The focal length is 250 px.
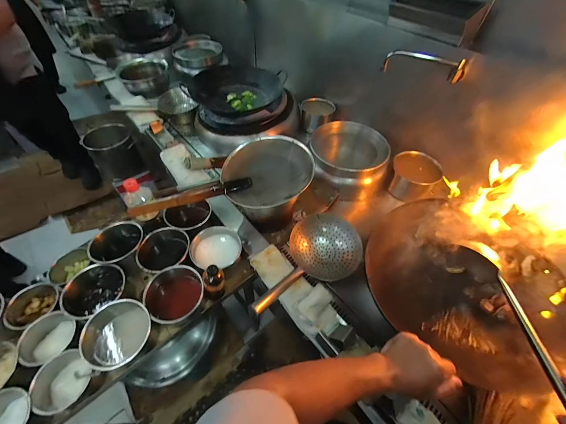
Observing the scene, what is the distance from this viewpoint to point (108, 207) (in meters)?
1.941

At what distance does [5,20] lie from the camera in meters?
1.305

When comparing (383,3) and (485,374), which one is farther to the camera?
(383,3)

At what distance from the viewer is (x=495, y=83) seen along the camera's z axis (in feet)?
2.667

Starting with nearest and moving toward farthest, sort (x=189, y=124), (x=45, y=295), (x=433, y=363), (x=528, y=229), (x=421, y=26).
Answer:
(x=433, y=363), (x=528, y=229), (x=45, y=295), (x=421, y=26), (x=189, y=124)

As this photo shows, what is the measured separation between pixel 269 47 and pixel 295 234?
1.247 metres

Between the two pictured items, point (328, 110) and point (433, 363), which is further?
point (328, 110)

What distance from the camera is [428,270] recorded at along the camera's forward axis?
0.686 m

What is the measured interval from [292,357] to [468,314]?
93.4cm

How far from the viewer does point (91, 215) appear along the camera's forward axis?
188.1 centimetres

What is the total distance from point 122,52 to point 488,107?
7.296 feet

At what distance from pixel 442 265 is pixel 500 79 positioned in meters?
0.616

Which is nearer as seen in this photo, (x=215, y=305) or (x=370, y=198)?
(x=370, y=198)

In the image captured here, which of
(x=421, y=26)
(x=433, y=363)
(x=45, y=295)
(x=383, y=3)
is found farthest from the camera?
(x=383, y=3)

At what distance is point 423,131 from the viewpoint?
1.031 meters

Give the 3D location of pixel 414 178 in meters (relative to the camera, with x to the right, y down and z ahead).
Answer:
(0.548, -0.140, 1.042)

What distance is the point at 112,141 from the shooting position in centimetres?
155.3

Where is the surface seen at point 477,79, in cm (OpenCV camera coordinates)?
(69.7, -47.4, 89.4)

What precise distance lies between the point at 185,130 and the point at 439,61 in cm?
121.2

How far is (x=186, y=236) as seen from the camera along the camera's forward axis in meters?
0.817

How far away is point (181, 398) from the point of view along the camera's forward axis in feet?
3.755

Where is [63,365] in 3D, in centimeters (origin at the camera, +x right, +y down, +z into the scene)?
(-55.5, 38.8, 63.0)

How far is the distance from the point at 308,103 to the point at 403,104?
1.665 feet
